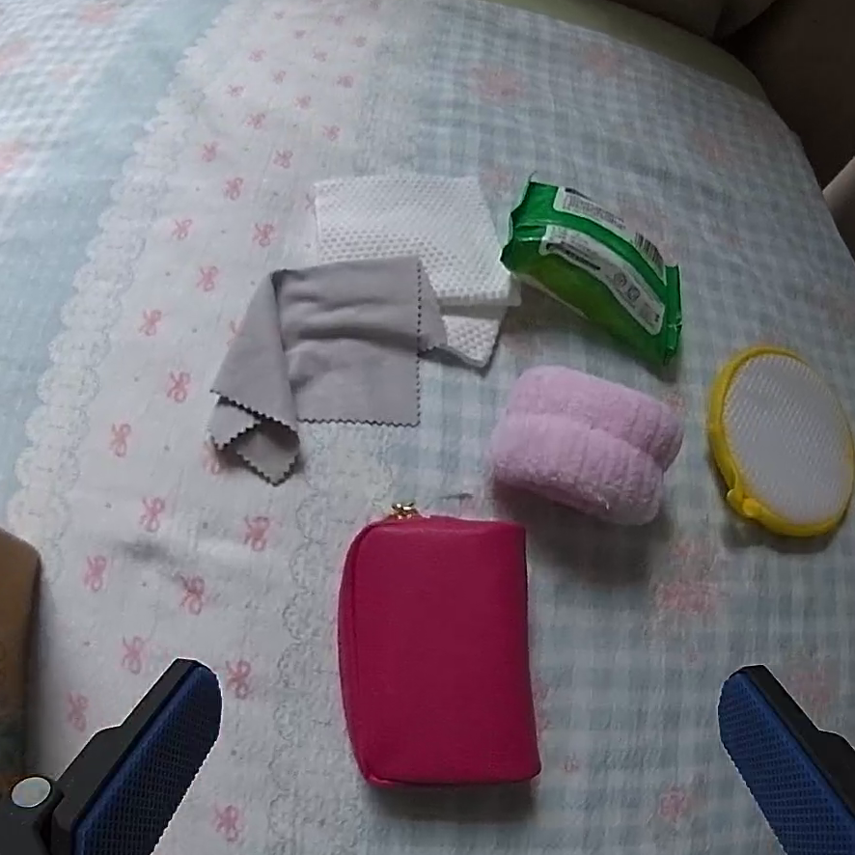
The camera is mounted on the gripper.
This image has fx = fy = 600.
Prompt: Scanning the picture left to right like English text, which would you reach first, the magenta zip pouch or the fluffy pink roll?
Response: the magenta zip pouch

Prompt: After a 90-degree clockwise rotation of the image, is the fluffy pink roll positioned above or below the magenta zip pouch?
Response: below

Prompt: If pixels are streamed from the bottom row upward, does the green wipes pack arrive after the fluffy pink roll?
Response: yes

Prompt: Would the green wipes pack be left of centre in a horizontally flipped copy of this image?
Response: yes

